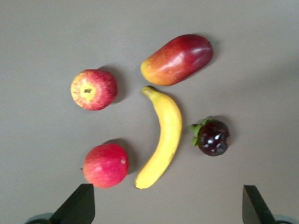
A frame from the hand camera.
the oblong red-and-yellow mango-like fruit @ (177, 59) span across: 6.2 centimetres
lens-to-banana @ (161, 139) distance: 44.0 centimetres
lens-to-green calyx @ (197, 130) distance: 43.2 centimetres
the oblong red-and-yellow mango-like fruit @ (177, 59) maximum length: 11.7 centimetres
